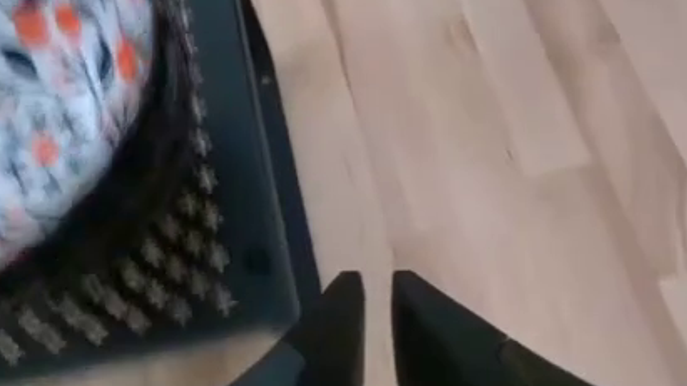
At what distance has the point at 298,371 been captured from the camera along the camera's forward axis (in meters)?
0.065

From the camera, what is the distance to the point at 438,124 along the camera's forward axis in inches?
14.11

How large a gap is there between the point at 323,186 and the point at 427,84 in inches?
3.95

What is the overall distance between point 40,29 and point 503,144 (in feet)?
0.880

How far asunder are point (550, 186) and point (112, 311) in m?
0.259

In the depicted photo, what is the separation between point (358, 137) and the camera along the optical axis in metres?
0.360

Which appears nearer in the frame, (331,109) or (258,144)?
(258,144)

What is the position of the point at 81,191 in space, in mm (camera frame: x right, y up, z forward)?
(-84, 0, 171)

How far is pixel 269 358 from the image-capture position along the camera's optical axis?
6.9 centimetres

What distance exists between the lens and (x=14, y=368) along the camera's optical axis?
187mm

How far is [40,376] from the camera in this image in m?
0.185

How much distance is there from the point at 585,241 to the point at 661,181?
61mm

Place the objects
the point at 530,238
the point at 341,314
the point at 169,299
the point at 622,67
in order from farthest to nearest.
the point at 622,67 > the point at 530,238 > the point at 169,299 > the point at 341,314

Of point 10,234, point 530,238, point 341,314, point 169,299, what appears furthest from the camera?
point 530,238

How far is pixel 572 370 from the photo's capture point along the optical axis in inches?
11.62

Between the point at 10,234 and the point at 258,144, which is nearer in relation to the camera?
the point at 10,234

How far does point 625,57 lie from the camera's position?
0.364 metres

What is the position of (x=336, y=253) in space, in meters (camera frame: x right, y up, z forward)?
(-0.004, -0.037, 0.333)

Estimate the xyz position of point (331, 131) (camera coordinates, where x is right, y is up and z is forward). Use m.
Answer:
(-0.008, 0.041, 0.364)

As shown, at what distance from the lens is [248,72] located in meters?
0.224

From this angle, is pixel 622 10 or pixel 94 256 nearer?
pixel 94 256

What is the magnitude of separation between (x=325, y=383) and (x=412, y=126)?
30.8cm

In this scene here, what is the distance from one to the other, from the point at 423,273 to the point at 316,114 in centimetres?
13.0
